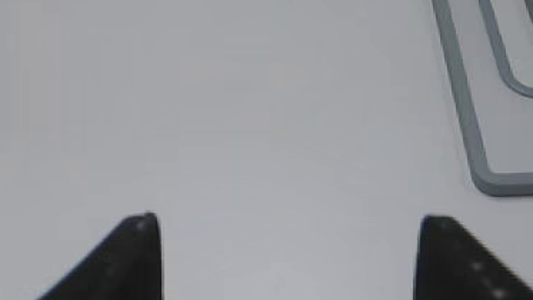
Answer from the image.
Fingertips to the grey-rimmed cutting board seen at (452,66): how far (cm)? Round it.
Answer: approx. 33 cm
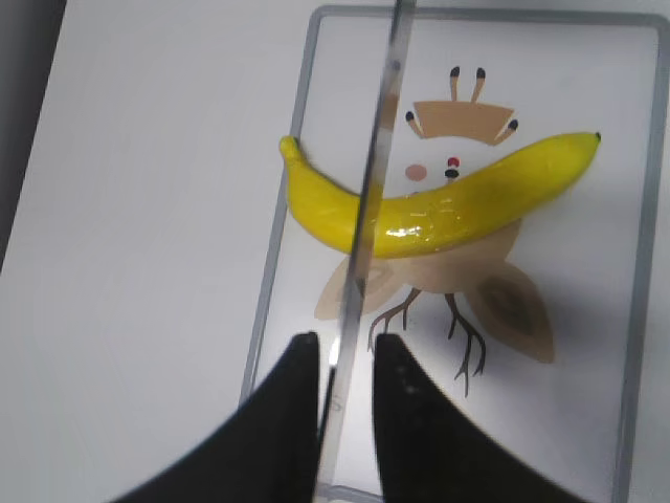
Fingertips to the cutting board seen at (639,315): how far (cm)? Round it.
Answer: approx. 23 cm
